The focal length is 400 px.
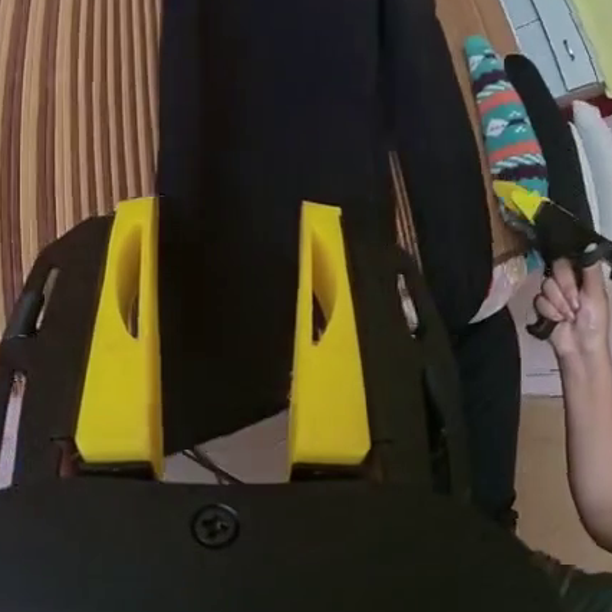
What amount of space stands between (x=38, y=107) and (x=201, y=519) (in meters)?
0.240

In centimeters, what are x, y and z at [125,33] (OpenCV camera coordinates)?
(-12.6, -19.1, 22.3)

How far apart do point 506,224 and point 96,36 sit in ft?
2.768

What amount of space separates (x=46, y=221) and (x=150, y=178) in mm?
75

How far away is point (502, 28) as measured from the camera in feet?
3.789

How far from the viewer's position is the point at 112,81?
8.60 inches

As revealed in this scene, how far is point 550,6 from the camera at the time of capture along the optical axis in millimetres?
1970

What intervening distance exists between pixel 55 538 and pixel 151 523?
1.4 cm

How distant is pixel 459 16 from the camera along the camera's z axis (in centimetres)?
84.3

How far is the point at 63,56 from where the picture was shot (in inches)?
7.54

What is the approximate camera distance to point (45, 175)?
18.9cm

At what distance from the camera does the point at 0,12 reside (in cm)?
15.5

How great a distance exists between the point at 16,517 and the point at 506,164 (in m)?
0.849

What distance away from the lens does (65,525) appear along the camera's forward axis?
0.049 metres

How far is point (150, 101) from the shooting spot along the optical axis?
0.240 meters

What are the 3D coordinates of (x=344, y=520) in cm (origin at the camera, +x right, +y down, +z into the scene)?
(0.6, 3.2, 5.7)

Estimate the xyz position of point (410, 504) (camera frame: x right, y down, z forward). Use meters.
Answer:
(0.017, 0.031, 0.060)
